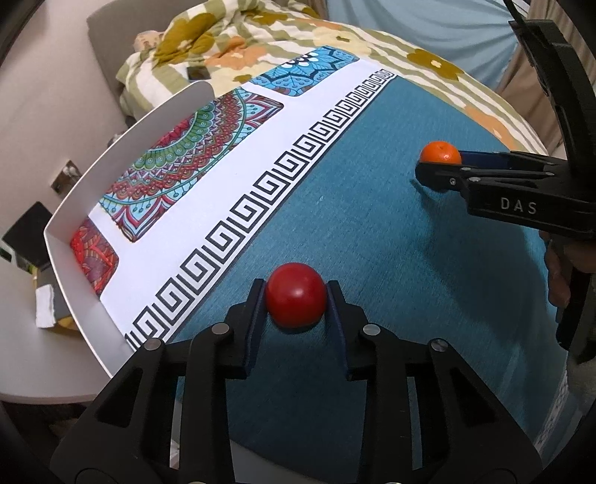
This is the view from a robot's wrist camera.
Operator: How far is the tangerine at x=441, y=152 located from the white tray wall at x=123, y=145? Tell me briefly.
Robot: I'd say 25.0 cm.
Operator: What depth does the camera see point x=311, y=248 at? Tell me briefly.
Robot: Approximately 14.0 cm.
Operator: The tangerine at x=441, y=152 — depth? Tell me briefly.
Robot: Somewhere near 14.7 cm.
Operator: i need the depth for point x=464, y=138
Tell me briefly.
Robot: Looks like 20.5 cm.
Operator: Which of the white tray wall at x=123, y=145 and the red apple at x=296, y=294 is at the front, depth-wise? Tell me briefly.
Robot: That's the red apple.
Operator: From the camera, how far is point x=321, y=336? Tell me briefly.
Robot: The depth is 11.6 cm.
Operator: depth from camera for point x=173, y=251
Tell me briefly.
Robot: Somewhere near 13.3 cm.
